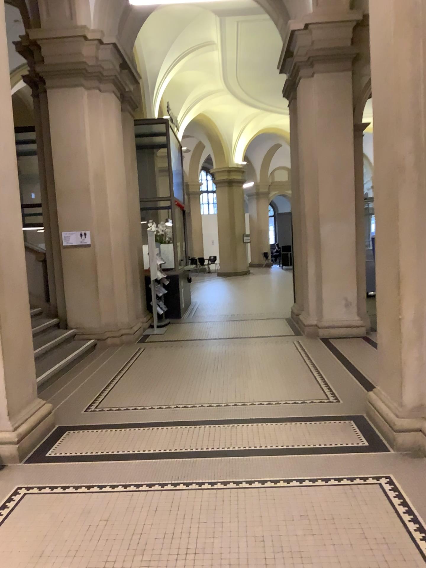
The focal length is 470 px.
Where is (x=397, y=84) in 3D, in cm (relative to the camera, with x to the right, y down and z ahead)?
(126, -136, 324)

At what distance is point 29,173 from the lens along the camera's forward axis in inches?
162

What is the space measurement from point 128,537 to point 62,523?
425mm

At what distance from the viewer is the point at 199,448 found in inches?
140

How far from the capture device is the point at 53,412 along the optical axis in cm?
429

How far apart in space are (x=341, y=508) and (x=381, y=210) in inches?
80.1

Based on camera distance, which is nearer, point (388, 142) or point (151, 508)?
point (151, 508)

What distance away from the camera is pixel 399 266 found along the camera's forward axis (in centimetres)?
338

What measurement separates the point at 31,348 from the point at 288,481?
2350mm

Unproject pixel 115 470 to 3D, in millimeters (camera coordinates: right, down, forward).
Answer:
(-682, 1301, 3266)

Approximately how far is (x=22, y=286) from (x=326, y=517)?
281cm

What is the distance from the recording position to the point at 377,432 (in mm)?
3631

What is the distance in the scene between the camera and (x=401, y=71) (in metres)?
3.22

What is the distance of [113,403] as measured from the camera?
453cm

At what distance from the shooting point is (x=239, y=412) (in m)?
4.19

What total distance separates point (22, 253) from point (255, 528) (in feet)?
8.96

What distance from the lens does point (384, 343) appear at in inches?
143

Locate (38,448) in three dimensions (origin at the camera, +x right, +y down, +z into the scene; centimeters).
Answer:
(-137, 129, 366)

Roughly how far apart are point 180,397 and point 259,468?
5.17 feet
